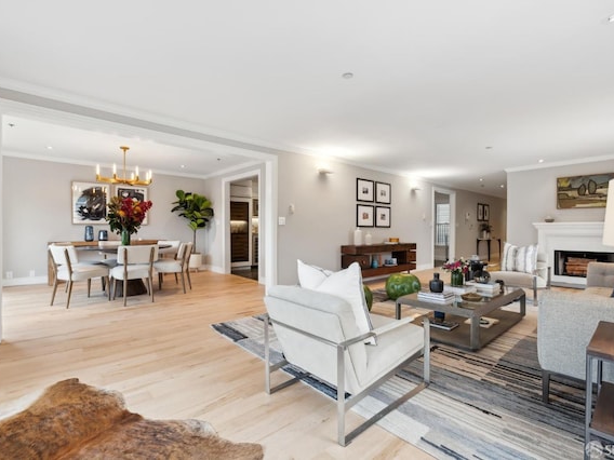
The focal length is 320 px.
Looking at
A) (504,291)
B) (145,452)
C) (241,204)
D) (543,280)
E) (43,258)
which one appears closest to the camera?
(145,452)

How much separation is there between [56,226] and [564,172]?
9894mm

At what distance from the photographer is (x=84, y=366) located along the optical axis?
8.32 ft

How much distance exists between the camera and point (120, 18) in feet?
6.93

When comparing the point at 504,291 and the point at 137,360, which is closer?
the point at 137,360

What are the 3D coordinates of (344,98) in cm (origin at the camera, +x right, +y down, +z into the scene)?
(39, -136, 333)

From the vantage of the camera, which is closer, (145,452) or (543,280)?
(145,452)

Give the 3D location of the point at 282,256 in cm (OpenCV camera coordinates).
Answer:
(-39, 42, 519)

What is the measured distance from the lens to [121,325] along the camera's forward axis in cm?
355

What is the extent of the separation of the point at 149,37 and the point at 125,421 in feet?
8.18

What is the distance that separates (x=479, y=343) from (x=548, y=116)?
288 cm

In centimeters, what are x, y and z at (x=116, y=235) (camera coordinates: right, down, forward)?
(-410, 13, 701)

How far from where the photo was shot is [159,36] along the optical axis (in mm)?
2294

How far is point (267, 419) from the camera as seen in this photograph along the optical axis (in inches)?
72.0

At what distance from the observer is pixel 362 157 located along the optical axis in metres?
5.95

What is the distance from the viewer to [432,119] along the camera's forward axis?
12.8 feet

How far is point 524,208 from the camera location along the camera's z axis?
6.63 meters

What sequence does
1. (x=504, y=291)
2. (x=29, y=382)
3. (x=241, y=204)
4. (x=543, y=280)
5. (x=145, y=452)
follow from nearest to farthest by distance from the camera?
(x=145, y=452)
(x=29, y=382)
(x=504, y=291)
(x=543, y=280)
(x=241, y=204)

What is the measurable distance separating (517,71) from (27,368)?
4.62 m

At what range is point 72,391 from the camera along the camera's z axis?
215 centimetres

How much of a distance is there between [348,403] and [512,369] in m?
1.55

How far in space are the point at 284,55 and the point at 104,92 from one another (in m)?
1.97
